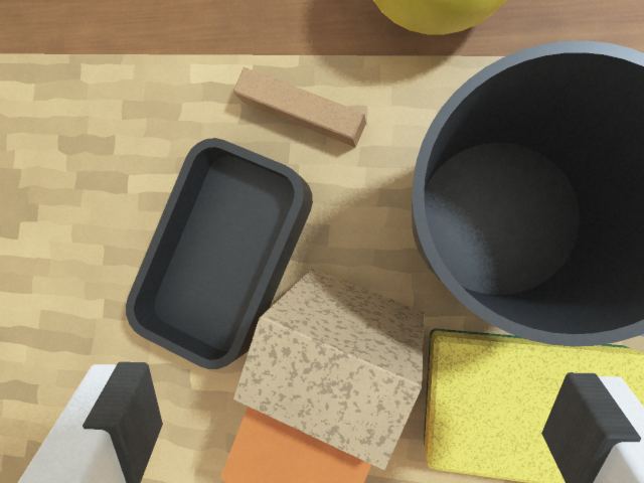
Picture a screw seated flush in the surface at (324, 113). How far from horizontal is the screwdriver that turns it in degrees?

90°

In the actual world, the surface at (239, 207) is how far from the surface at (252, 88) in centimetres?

6.0 centimeters

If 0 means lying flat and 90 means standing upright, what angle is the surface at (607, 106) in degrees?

88°

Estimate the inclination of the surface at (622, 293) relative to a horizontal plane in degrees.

88°

